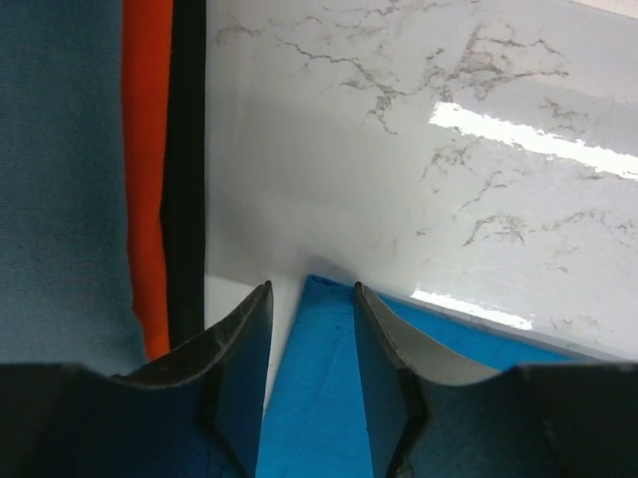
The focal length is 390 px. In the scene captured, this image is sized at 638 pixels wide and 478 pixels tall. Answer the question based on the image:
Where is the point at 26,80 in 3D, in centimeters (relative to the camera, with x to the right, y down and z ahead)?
(-6.2, -3.4, 8.3)

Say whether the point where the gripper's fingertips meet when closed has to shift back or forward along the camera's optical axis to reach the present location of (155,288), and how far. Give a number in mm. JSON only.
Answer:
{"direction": "back", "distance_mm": 22}

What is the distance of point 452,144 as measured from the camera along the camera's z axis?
129mm

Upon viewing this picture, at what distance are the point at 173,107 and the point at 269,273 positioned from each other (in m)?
0.070

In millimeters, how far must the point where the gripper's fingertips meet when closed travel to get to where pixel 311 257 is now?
14

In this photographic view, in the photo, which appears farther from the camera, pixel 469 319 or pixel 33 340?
pixel 469 319

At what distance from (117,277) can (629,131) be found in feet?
0.526

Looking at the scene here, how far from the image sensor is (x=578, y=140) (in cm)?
12.4

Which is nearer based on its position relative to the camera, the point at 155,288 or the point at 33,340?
the point at 33,340

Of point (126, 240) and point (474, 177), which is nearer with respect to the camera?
point (126, 240)

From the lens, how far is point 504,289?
146 millimetres

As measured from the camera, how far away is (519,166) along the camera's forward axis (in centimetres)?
12.9

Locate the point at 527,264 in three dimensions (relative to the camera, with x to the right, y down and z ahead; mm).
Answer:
(77, 9, 141)

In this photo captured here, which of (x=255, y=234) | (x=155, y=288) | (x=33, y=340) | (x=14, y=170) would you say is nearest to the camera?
(x=14, y=170)

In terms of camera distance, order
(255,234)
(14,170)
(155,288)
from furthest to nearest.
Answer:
(255,234) → (155,288) → (14,170)

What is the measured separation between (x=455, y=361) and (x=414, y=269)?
71 millimetres

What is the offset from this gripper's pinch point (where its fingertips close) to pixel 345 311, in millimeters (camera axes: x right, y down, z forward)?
(13, 8, 8)

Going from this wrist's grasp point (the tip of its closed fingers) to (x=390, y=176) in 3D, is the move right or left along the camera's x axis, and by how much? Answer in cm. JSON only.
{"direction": "right", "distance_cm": 2.7}

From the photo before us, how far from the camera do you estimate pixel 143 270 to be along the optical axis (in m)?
0.119

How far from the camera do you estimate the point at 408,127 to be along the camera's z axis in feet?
0.422

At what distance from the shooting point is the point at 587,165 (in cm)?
12.7

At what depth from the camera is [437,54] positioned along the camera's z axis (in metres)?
0.120

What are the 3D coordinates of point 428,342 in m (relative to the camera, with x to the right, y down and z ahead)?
(0.026, 0.024, 0.091)

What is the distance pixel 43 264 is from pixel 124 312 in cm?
2.6

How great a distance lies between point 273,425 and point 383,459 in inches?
4.37

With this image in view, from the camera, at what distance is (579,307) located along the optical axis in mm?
145

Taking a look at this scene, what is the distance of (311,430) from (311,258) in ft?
0.294
